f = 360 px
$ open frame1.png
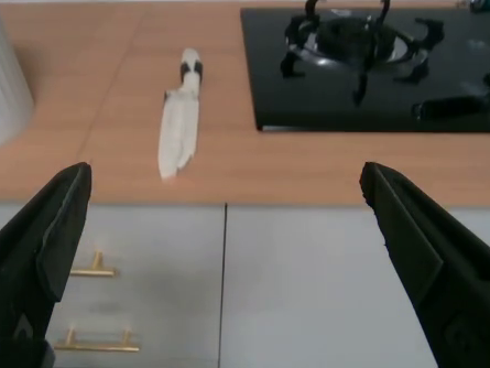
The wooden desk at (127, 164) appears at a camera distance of 36.8 centimetres.
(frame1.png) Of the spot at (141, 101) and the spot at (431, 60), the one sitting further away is the spot at (431, 60).
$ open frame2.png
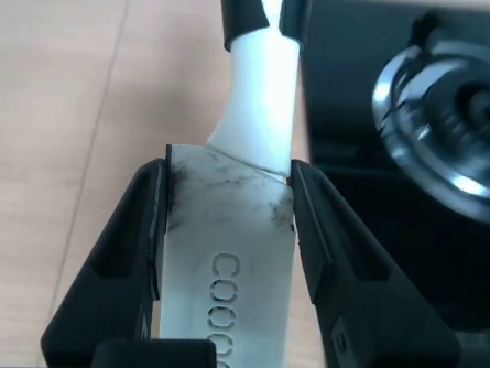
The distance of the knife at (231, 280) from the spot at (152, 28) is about 37.6 centimetres.
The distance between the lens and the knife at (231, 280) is 12.5 centimetres.
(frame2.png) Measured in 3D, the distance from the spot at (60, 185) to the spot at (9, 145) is 6.9 centimetres.
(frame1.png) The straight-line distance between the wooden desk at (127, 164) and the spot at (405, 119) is 33.4 centimetres.
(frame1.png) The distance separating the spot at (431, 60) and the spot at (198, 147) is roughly 40.1 centimetres.
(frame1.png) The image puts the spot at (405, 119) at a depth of 45.7 centimetres.
